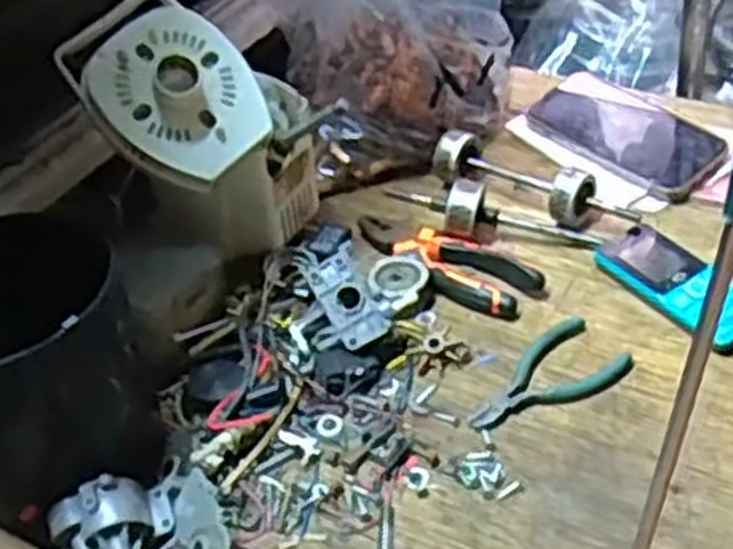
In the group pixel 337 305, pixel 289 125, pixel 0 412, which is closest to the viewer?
pixel 0 412

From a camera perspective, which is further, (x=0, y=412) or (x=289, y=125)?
(x=289, y=125)

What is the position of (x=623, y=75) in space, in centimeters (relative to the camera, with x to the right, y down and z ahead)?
(27.0, -20.9, 105.3)

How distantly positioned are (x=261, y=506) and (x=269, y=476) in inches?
0.89

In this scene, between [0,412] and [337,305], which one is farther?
[337,305]

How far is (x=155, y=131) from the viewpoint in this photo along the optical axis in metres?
0.68

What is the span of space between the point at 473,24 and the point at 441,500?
16.75 inches

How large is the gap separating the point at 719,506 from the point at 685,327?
0.473 feet

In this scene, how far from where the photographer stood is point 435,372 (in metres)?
0.67

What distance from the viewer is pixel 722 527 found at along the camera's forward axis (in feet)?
1.83

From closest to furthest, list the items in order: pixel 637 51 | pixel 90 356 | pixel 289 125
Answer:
pixel 90 356 → pixel 289 125 → pixel 637 51

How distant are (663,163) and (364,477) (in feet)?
1.25

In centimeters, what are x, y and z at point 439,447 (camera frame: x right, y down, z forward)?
(4.5, 10.7, 62.4)

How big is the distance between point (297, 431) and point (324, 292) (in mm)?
94

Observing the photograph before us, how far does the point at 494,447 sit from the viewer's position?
0.62 m

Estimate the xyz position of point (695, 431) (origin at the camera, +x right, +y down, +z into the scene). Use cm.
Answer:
(20.3, 9.7, 61.0)

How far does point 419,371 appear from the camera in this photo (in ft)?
2.21

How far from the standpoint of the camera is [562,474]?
1.965ft

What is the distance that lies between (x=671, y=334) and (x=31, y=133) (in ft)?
1.52

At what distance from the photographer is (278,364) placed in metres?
0.67

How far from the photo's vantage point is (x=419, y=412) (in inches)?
25.42

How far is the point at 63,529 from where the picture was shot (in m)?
0.58
